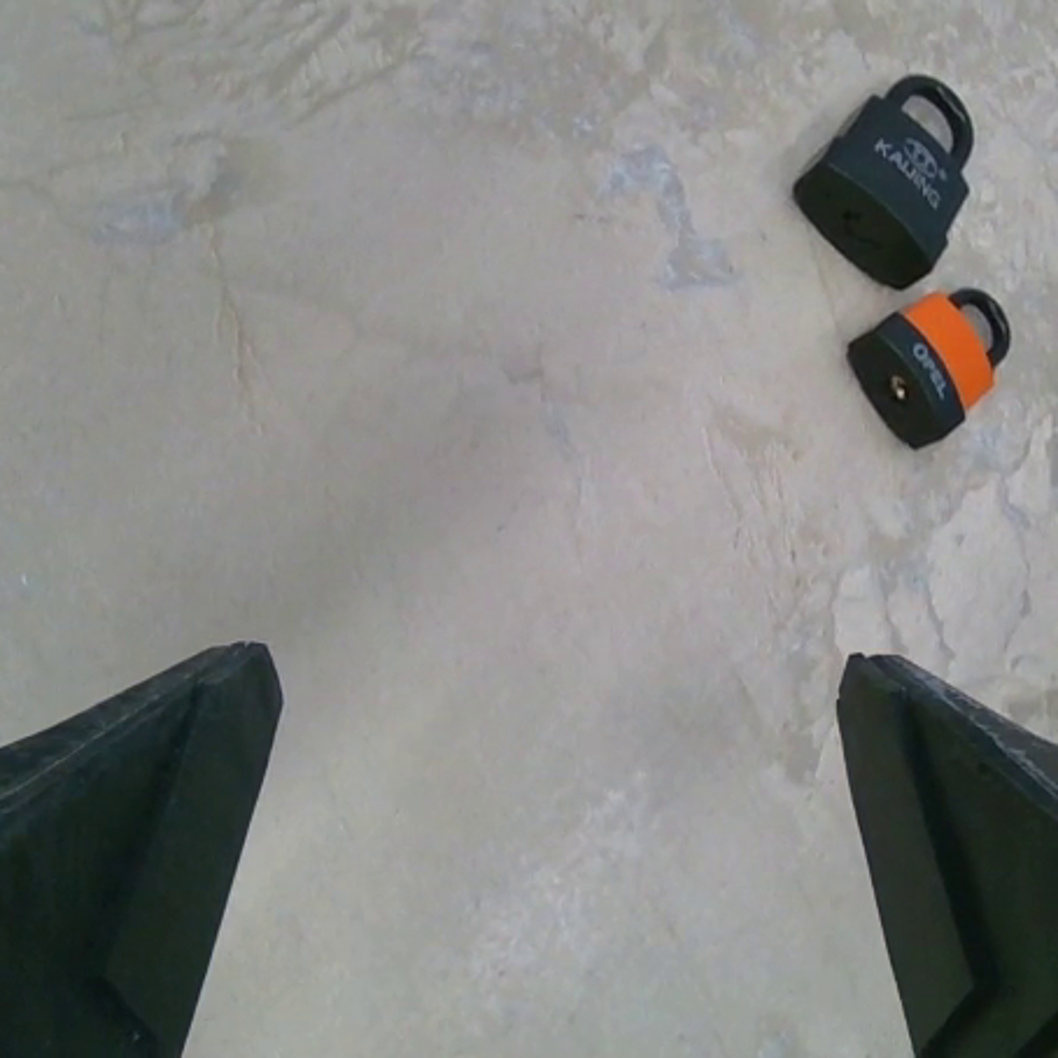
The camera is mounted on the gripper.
**Question:** Estimate the padlock @ (x=884, y=189)'s real width, not how big it looks in the image.
**Answer:** roughly 5.1 centimetres

**Question:** Give me the depth of the padlock @ (x=884, y=189).
**Answer:** roughly 34.7 centimetres

